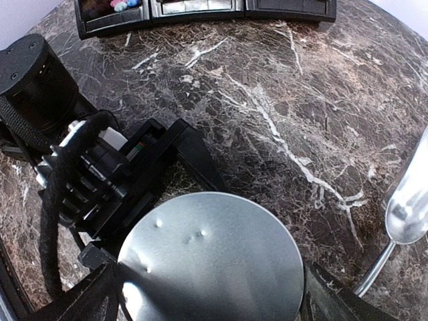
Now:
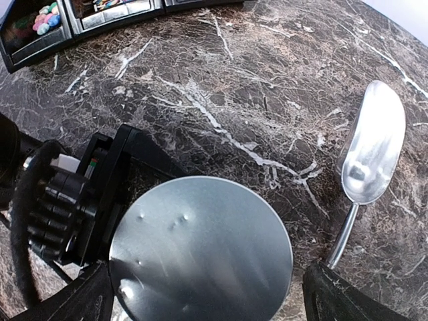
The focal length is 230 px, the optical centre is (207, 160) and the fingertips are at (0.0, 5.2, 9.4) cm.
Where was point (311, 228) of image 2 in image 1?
[344, 257]
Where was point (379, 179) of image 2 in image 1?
[420, 223]
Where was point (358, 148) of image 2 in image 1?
[404, 189]
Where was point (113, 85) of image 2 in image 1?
[181, 73]
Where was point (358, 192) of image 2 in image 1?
[397, 232]
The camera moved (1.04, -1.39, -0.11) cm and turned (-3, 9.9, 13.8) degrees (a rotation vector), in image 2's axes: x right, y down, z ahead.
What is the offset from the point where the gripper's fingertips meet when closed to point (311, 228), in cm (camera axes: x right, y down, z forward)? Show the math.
Match in image 1: (344, 257)
Lens distortion: too large to triangulate
Depth ≈ 19.4 cm
Right of the camera ≈ 9.8 cm
Down from the camera ≈ 6.3 cm
Offset = (right, down, depth) − fingertips = (9.8, 6.3, 19.4) − (0.0, 5.2, 9.4) = (9.8, 1.1, 10.0) cm
Is that point where the fingertips would close? no
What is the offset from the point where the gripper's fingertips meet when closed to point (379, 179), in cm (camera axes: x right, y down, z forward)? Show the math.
Match in image 1: (420, 223)
Lens distortion: too large to triangulate
Depth ≈ 17.2 cm
Right of the camera ≈ 16.0 cm
Down from the camera ≈ 1.7 cm
Offset = (right, down, depth) − fingertips = (16.0, 1.7, 17.2) − (0.0, 5.2, 9.4) = (16.0, -3.5, 7.8) cm
Is that point where the fingertips would close? no
